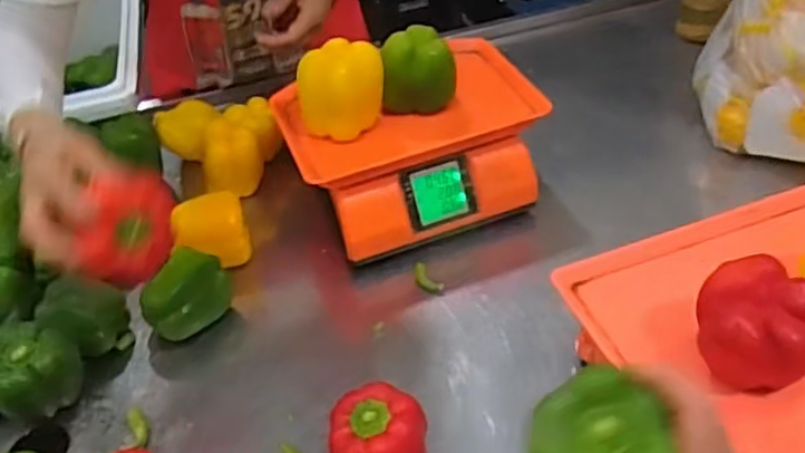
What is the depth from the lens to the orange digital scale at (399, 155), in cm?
84.1
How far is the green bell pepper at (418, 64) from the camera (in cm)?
80.1
